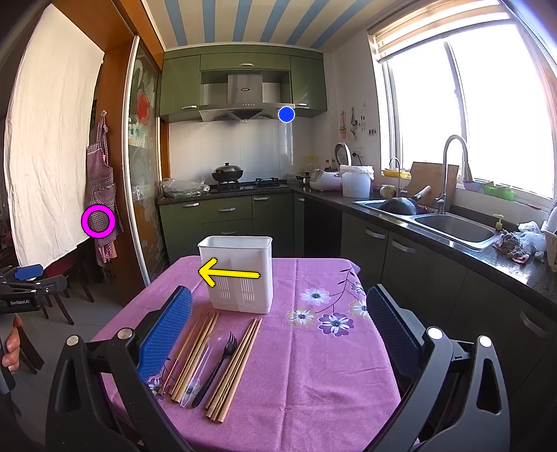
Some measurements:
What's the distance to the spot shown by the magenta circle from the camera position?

106.5 cm

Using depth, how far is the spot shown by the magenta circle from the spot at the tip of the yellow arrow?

105.8 cm

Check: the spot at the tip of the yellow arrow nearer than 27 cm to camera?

Nope

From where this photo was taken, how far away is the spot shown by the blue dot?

213.0 cm

